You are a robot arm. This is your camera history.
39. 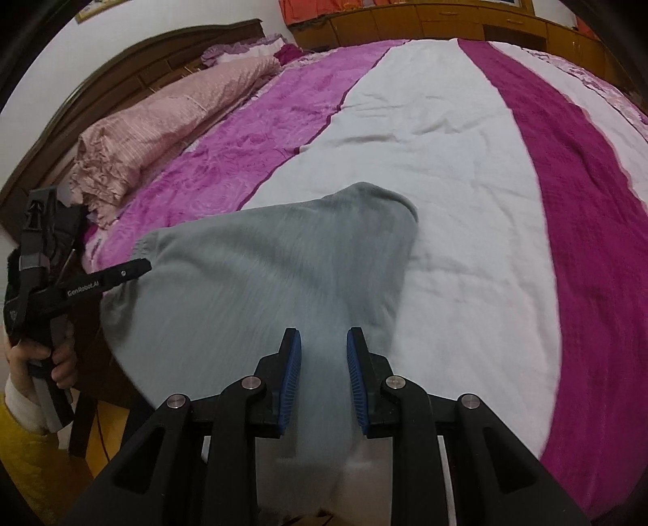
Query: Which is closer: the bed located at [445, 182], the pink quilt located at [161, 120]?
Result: The bed.
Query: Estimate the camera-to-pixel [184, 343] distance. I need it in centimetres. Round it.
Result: Approx. 16 cm.
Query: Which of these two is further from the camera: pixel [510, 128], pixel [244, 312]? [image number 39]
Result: Pixel [510, 128].
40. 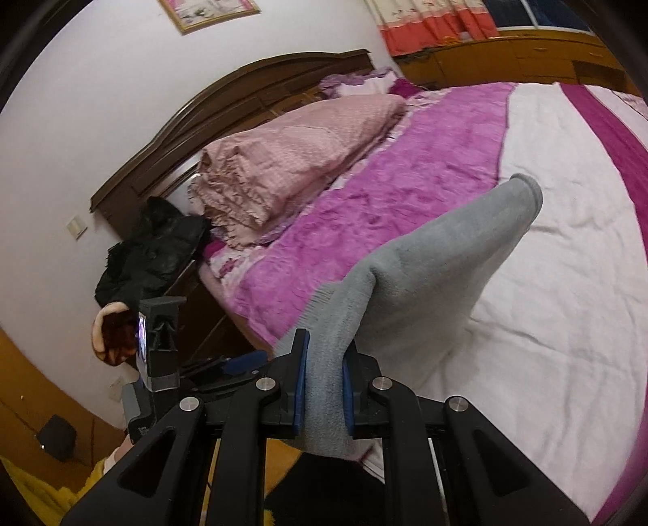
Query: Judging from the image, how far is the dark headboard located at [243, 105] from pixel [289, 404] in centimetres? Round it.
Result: Approx. 138 cm.
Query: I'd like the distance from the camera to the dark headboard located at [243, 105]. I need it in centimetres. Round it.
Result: Approx. 104 cm.
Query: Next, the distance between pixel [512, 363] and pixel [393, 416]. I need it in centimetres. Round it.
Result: Approx. 19 cm.
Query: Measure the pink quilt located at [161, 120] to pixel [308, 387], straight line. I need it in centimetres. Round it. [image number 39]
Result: Approx. 72 cm.
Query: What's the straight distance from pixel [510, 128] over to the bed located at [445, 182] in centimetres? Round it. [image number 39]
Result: Approx. 16 cm.
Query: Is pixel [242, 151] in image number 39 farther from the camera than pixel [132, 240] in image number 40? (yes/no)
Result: No.
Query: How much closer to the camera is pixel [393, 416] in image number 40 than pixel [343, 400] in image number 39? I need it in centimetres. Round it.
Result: 5 cm.
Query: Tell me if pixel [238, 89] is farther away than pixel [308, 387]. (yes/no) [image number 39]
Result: Yes.
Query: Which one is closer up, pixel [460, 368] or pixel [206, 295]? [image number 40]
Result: Pixel [460, 368].
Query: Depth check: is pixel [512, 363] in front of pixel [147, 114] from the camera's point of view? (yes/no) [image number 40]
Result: Yes.
